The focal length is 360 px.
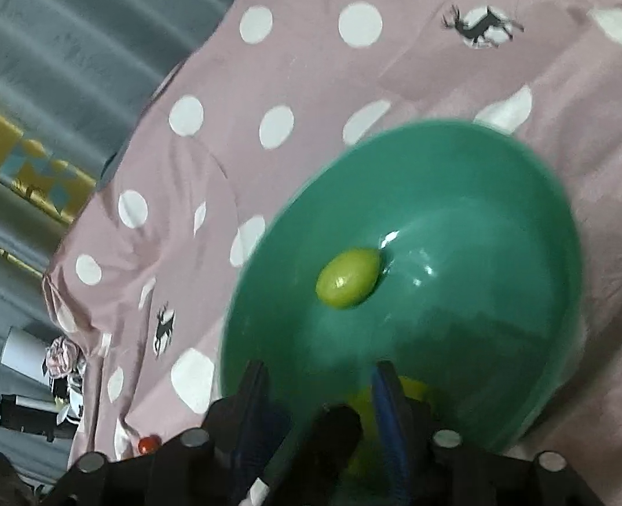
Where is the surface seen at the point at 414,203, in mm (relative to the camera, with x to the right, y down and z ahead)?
(69, -34, 232)

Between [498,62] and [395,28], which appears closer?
[498,62]

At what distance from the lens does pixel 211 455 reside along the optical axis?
70mm

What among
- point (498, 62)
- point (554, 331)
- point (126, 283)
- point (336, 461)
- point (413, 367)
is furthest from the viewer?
point (126, 283)

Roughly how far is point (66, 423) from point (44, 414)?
117 millimetres

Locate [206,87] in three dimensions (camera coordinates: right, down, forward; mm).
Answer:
(-181, -289, 550)

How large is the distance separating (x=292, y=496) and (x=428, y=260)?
0.18 meters

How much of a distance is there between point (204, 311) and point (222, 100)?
352 millimetres

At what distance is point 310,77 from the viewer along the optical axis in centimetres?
48.8

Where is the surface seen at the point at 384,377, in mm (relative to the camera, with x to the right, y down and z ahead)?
(22, 38, 102)

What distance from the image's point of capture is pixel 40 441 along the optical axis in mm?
1407

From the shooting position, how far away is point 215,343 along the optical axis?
0.33 metres

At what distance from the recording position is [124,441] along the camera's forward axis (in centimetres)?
37.0

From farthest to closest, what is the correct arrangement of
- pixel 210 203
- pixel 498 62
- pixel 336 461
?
pixel 210 203
pixel 498 62
pixel 336 461

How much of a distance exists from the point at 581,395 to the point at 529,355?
38 millimetres

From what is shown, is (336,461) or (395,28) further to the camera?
(395,28)

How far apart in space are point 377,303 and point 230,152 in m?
0.42

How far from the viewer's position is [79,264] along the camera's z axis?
65.6cm

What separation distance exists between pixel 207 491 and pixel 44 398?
5.961 feet

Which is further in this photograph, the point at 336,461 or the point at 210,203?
the point at 210,203

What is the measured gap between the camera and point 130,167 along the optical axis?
0.59 meters

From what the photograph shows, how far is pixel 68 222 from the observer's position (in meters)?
0.96

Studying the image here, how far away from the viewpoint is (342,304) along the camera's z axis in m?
0.24
